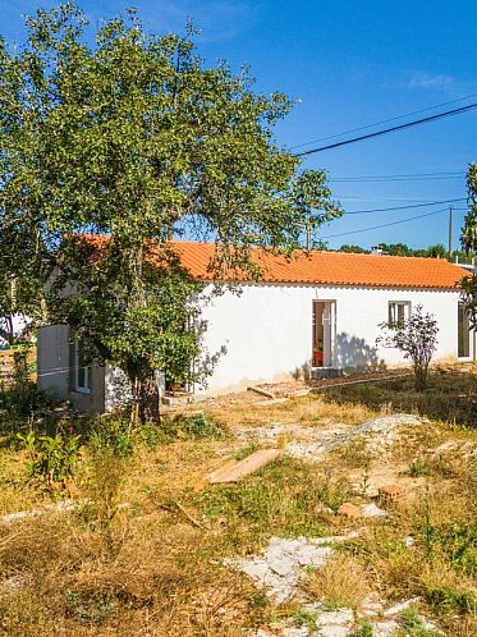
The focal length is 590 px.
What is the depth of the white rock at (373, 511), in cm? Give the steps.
Edges: (361, 514), (388, 513)
Real span ~ 32.0 cm
Span in the image = sqrt((388 - 361)**2 + (514 - 513)**2) = 27 px
Distance = focal length * real span / span in the image = 590 * 32.0 / 27 = 699.3 cm
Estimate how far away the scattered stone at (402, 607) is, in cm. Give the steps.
Edges: (382, 615), (419, 598)
Real span ~ 34.1 cm
Span in the image = sqrt((419 - 382)**2 + (615 - 598)**2) = 41 px
Distance = focal length * real span / span in the image = 590 * 34.1 / 41 = 490.7 cm
